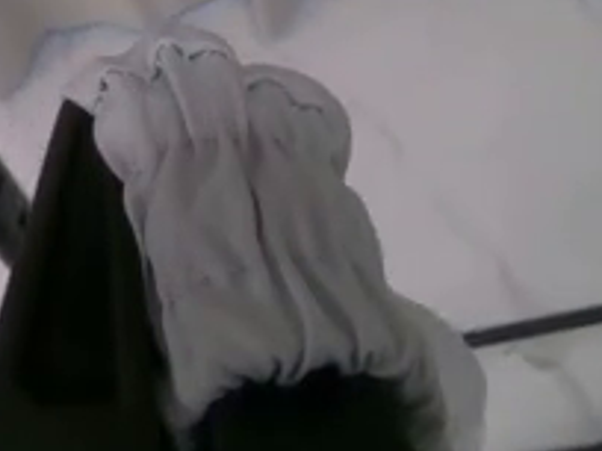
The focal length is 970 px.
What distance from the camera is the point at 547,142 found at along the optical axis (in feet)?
4.279

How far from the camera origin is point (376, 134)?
1.324 metres

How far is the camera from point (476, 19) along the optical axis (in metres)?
1.391

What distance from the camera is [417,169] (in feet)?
4.277

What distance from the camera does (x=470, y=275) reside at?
124.0 cm

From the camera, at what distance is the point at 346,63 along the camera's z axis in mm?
1376

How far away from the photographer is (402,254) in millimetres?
1256
